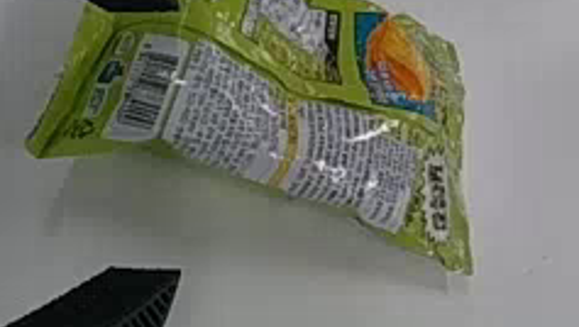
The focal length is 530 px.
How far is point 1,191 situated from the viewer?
0.781ft

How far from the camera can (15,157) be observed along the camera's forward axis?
0.25 metres

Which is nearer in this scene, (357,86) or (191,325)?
(191,325)

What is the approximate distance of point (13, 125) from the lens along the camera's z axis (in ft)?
0.82

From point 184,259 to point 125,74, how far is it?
8.8cm

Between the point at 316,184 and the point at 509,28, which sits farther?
the point at 509,28

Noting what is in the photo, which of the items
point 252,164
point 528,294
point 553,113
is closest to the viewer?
point 252,164

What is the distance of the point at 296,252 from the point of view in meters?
0.28

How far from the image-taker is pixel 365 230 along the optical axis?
30.4 centimetres

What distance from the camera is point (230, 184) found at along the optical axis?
281mm

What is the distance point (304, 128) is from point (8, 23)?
0.489ft

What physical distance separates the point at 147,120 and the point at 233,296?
0.301ft

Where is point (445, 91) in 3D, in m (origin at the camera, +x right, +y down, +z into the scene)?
(0.098, -0.045, 0.320)

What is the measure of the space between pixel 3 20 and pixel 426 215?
231 millimetres

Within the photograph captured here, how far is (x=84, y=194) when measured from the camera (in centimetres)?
25.1

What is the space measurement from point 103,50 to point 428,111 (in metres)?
0.17

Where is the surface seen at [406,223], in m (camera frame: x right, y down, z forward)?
(0.062, 0.032, 0.276)

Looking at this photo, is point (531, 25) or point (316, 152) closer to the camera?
point (316, 152)

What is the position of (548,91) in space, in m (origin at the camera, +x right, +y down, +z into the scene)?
(0.233, -0.065, 0.448)

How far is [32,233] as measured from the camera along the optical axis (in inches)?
9.29

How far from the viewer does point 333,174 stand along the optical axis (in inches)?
9.96

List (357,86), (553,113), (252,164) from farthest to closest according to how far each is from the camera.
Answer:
(553,113) → (357,86) → (252,164)

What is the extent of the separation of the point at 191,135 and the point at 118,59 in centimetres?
4.8
